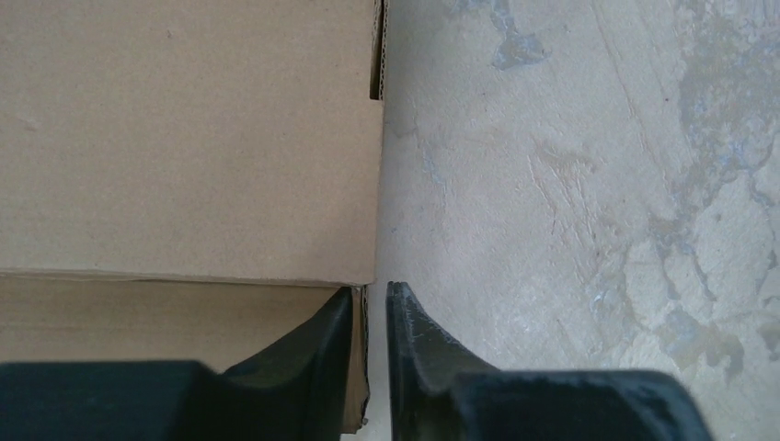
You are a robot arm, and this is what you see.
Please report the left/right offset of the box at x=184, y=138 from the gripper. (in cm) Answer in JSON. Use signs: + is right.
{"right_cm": -6}
